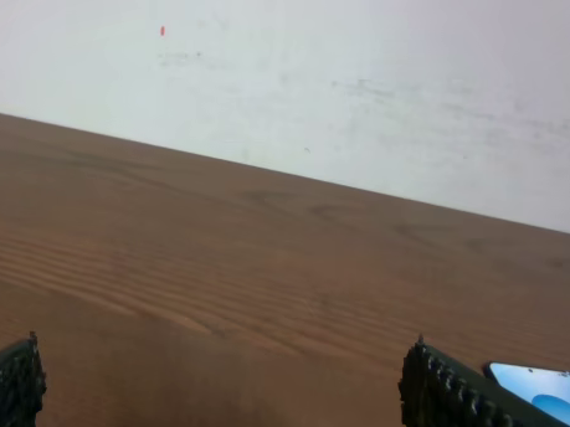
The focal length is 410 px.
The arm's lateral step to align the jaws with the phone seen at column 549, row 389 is 25.4 cm to the right.
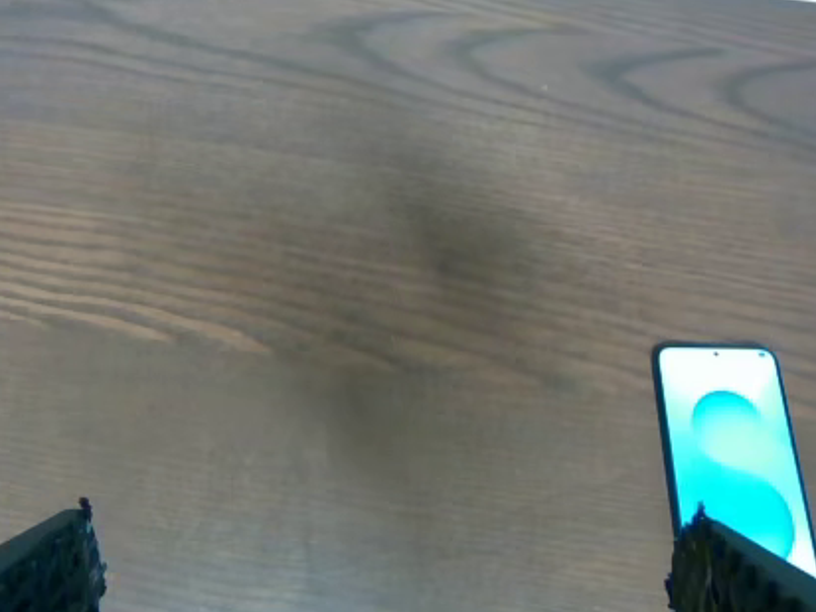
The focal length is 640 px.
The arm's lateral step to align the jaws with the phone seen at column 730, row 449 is 19.2 cm to the right.
